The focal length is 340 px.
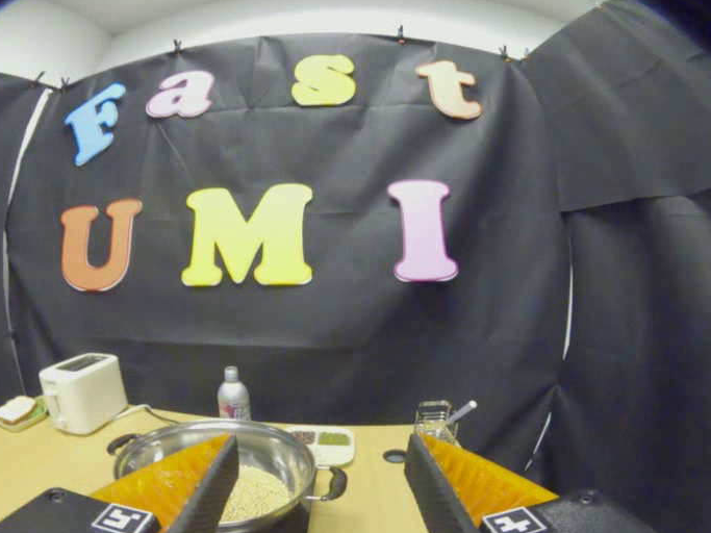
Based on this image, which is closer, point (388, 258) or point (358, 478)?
point (358, 478)

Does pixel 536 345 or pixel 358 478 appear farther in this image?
pixel 536 345

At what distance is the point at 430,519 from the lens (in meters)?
0.090

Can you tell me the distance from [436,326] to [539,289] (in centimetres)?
31.9

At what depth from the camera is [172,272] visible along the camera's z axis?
82.6 centimetres

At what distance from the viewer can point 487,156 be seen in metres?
0.873

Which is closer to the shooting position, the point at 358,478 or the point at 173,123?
the point at 358,478

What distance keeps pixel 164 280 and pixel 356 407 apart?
657 mm

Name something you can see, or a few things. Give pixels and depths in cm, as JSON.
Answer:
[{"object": "pot", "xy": [278, 460], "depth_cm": 39.7}]

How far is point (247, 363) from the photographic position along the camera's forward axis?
808 millimetres

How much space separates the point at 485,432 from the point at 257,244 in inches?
34.12

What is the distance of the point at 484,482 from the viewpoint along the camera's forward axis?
0.092 meters

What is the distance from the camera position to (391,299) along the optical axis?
32.98 inches

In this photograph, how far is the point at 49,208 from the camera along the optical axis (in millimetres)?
813

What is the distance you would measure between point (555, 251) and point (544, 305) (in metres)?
0.179

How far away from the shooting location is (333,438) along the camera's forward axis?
23.58 inches

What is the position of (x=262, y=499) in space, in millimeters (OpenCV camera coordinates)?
(-114, 339, 323)

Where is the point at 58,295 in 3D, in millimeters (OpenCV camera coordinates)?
(-985, 64, 791)
